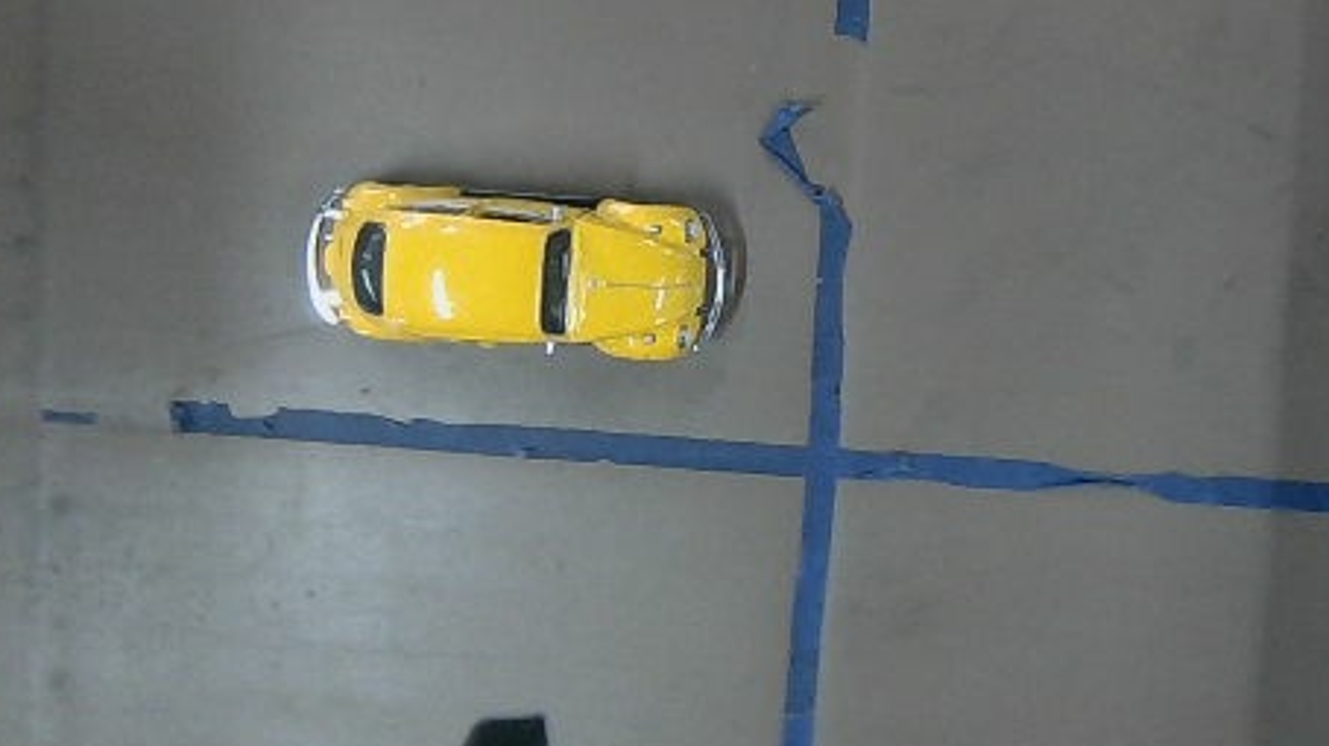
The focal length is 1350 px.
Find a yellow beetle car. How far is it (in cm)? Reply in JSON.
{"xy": [402, 258], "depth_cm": 38.9}
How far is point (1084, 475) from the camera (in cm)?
43.5
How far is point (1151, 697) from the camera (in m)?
0.44
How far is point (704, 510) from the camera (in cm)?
43.8
